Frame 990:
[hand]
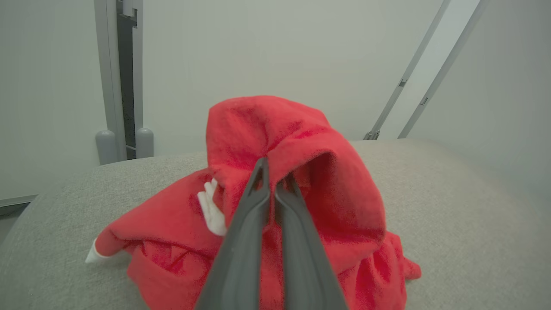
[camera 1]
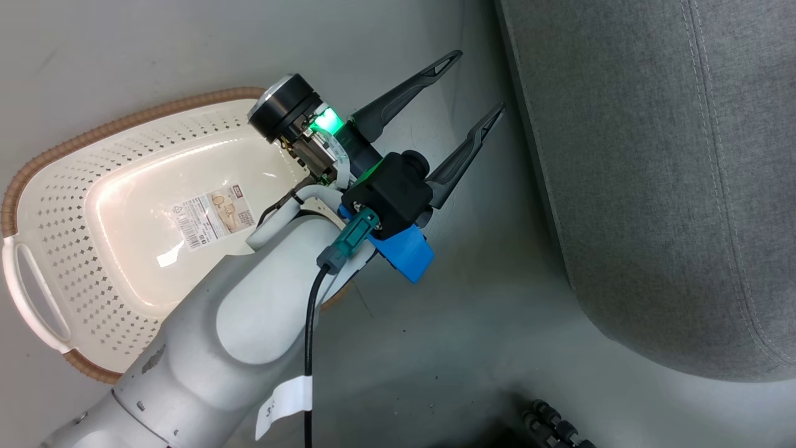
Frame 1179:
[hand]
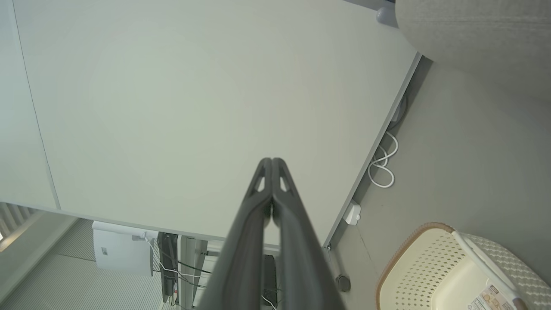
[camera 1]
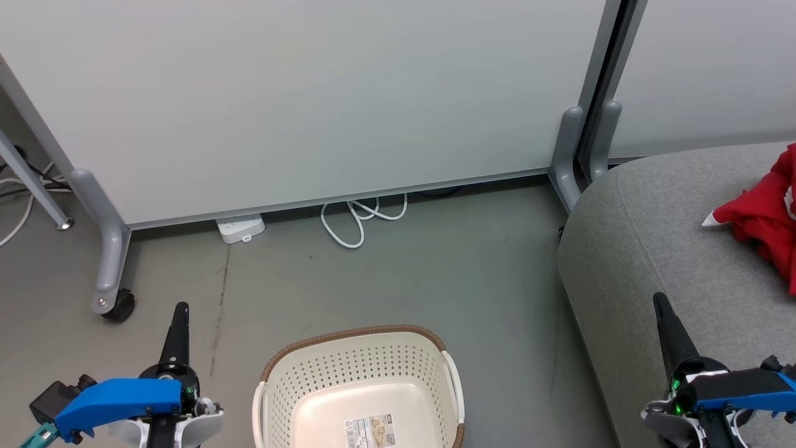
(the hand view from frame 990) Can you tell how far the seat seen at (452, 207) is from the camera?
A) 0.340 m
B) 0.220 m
A
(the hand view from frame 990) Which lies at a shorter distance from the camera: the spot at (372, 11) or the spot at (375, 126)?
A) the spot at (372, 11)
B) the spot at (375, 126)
A
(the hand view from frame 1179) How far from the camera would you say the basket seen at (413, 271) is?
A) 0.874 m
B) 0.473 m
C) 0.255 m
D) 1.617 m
B
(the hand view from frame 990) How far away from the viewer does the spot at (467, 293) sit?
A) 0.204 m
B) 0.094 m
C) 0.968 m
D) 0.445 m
A
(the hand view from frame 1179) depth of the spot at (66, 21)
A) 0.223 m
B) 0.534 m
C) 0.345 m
B
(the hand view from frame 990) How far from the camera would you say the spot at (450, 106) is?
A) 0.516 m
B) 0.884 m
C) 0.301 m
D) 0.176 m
B
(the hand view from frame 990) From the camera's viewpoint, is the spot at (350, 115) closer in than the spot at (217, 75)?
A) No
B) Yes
A
